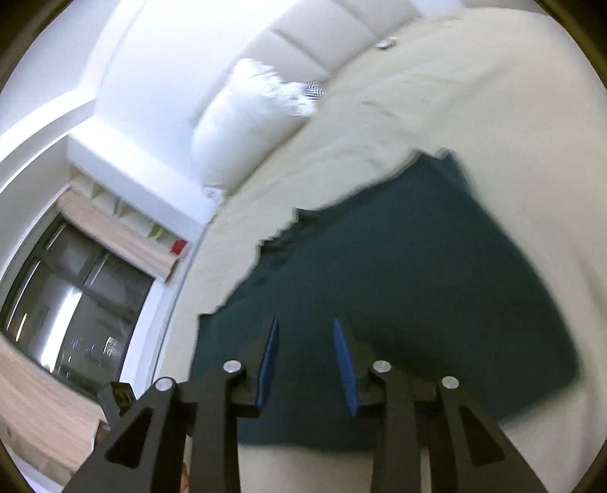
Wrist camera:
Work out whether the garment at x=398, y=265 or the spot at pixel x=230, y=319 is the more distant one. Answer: the spot at pixel x=230, y=319
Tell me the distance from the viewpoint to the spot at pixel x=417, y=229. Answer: 17.5 cm
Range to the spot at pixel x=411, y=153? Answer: 24.8 cm
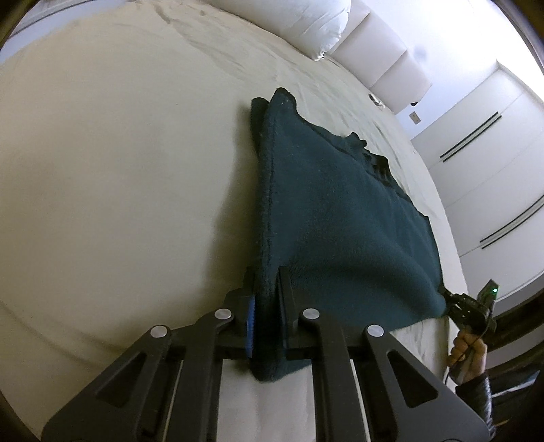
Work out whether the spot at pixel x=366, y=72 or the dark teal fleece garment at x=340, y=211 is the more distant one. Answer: the spot at pixel x=366, y=72
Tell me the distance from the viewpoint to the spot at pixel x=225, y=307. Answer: 8.1 cm
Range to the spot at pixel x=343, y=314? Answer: 14.5 cm
